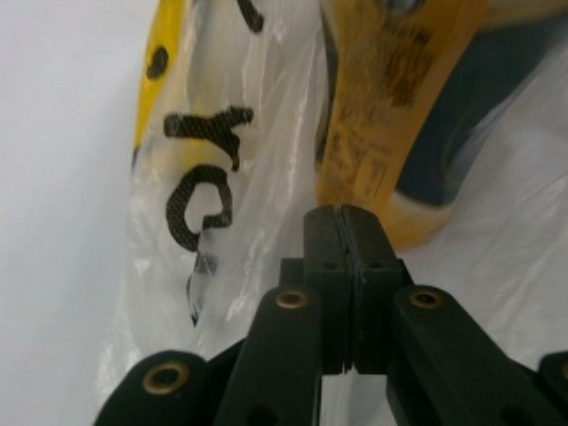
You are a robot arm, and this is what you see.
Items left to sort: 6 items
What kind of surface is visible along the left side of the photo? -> It is a plain, pale surface that looks white or light grey.
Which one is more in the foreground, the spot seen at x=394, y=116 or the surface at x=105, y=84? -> spot seen at x=394, y=116
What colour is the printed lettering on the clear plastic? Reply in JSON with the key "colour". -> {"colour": "black"}
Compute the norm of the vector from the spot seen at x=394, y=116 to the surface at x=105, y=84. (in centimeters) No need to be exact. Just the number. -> 18
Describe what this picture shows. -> A dark gripper with closed jaws is in front of crinkled, see-through plastic with printing on it, next to an orange-yellow and dark blue item.
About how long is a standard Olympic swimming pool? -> An Olympic swimming pool is 50 metres long.
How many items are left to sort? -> There are 6 items left to sort.
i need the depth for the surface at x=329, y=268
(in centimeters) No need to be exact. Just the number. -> 8
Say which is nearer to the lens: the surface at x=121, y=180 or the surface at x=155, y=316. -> surface at x=155, y=316
